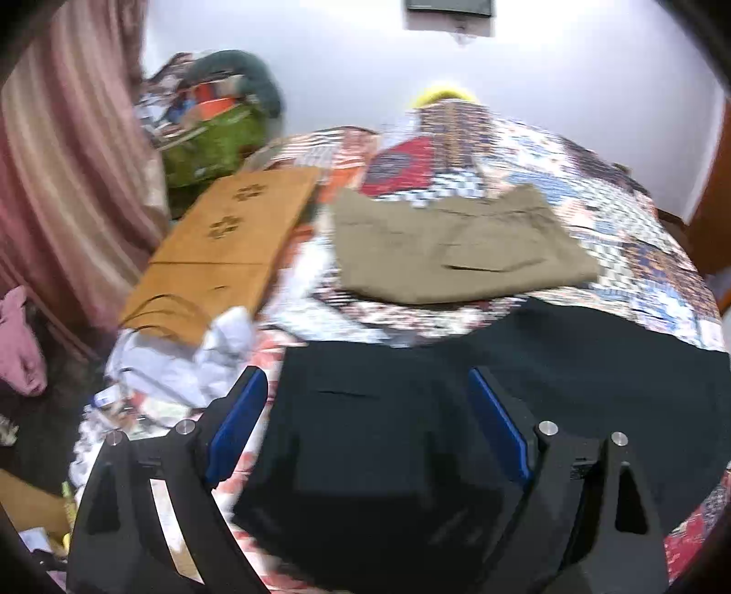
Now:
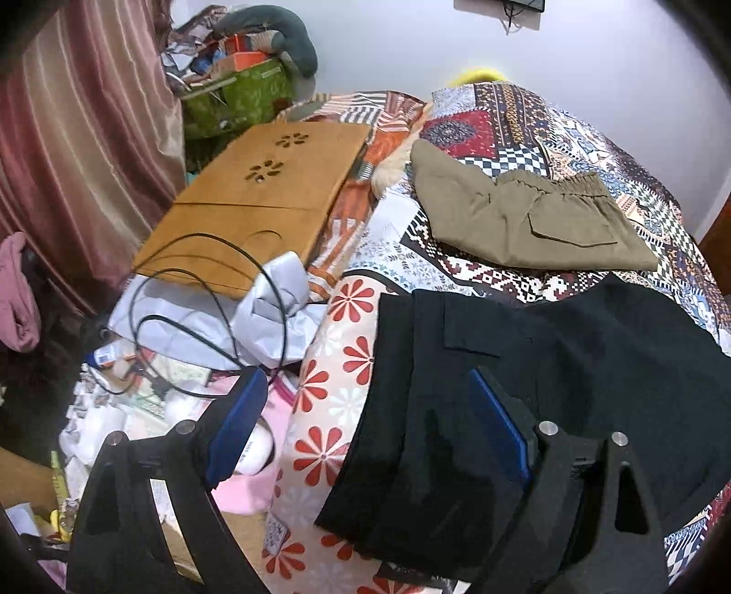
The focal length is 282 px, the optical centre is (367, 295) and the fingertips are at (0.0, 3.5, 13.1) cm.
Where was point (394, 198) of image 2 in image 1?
[313, 250]
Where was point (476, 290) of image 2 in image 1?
[380, 333]
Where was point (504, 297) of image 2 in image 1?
[409, 335]
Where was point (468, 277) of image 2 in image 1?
[375, 319]
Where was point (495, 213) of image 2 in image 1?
[410, 250]
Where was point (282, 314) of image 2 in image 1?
[231, 361]
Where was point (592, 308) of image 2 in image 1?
[495, 339]
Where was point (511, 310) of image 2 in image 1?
[398, 352]
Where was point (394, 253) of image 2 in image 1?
[302, 307]
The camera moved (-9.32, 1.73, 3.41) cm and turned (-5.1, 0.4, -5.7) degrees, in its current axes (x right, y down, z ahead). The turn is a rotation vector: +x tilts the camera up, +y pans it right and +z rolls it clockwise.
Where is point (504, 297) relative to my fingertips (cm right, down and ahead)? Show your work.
In image 1: (409, 335)
Lens distortion: too large to triangulate
Depth ≈ 24.6 cm
Right of the camera ≈ 13.0 cm
Down from the camera ≈ 0.2 cm
From the fingertips = (right, down, depth) - fingertips = (13.0, 0.2, 24.6) - (0.0, 3.5, 13.1) = (13.0, -3.3, 11.5) cm
Between the fingers? no
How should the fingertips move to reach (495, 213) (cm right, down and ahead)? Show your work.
In image 1: (410, 250)
Lens distortion: too large to triangulate
Depth ≈ 28.8 cm
Right of the camera ≈ 14.6 cm
Down from the camera ≈ -9.3 cm
From the fingertips = (right, down, depth) - fingertips = (14.6, -9.3, 28.8) - (0.0, 3.5, 13.1) = (14.6, -12.8, 15.7) cm
Between the fingers? no
